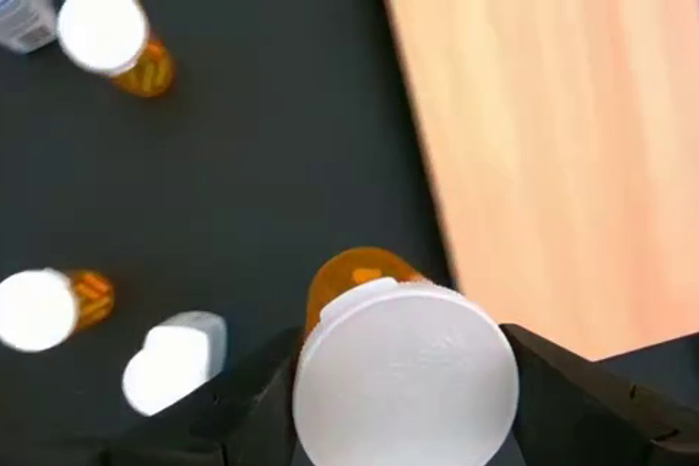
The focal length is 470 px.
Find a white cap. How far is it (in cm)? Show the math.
Position in the image: (31, 303)
Opposite edges: (20, 272), (46, 349)
Size in the image = sqrt((46 - 20)^2 + (349 - 272)^2) = 81 px
Physical size ≈ 4.5 cm
Distance = focal length * physical size / size in the image = 470 * 4.5 / 81 = 26.1 cm
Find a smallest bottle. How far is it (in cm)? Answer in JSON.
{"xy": [109, 42], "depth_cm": 25.5}
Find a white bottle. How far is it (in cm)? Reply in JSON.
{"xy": [15, 22], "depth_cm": 27.9}
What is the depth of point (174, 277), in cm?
33.0
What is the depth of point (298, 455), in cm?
34.3
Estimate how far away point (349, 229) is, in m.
0.339
